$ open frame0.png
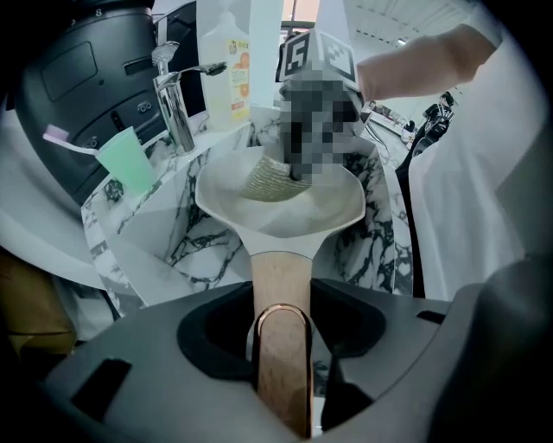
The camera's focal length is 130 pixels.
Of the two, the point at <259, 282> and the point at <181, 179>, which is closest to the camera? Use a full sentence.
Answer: Between the point at <259, 282> and the point at <181, 179>, the lens is nearest to the point at <259, 282>.
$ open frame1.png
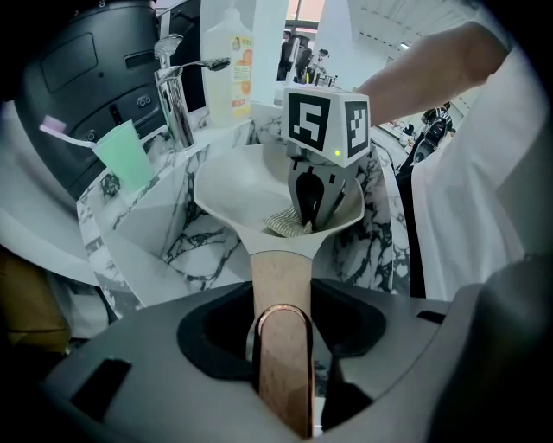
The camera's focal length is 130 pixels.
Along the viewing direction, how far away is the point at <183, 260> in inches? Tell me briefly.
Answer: The point at <183, 260> is at a depth of 9.1 inches.
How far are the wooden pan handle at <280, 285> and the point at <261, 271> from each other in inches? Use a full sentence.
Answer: Measured in 3D, the distance from the wooden pan handle at <280, 285> to the point at <261, 271> is 0.7 inches.
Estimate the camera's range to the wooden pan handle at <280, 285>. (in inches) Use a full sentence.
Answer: Along the camera's viewing axis, the wooden pan handle at <280, 285> is 3.6 inches out.
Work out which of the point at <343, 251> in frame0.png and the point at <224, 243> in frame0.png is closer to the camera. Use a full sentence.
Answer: Between the point at <343, 251> in frame0.png and the point at <224, 243> in frame0.png, the one more in the foreground is the point at <343, 251> in frame0.png.
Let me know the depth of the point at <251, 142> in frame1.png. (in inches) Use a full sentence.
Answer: The point at <251, 142> in frame1.png appears at a camera distance of 14.2 inches.
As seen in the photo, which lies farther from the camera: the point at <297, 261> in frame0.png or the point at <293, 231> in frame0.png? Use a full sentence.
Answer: Of the point at <297, 261> in frame0.png and the point at <293, 231> in frame0.png, the one farther from the camera is the point at <293, 231> in frame0.png.
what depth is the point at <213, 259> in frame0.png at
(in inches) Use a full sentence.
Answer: The range from the camera to the point at <213, 259> in frame0.png is 9.7 inches.
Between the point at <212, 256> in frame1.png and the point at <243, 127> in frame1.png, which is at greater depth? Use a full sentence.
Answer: Of the point at <212, 256> in frame1.png and the point at <243, 127> in frame1.png, the one sitting further away is the point at <243, 127> in frame1.png.
